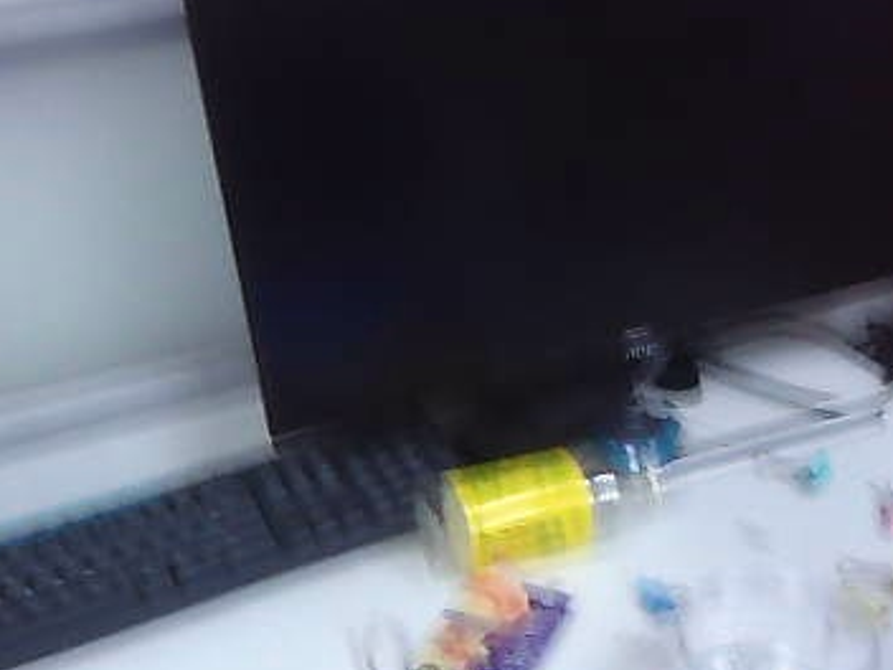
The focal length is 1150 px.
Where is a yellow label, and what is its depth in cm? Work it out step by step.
Position in the image: (528, 503)
Edge pixels: (466, 519), (590, 493)
Apparent span = sqrt((590 - 466)^2 + (519 - 493)^2) = 127 px
True span ≈ 8.3 cm
Depth = focal length * true span / apparent span = 1150 * 8.3 / 127 = 75.2 cm
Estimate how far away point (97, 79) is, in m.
0.740
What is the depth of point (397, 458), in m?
0.844
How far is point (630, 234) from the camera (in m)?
0.782
